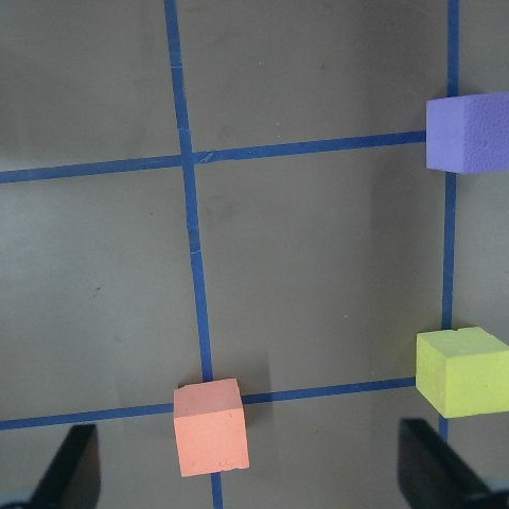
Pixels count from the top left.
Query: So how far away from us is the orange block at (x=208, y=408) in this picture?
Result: 43.2 centimeters
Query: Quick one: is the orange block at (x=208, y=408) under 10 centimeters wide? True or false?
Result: true
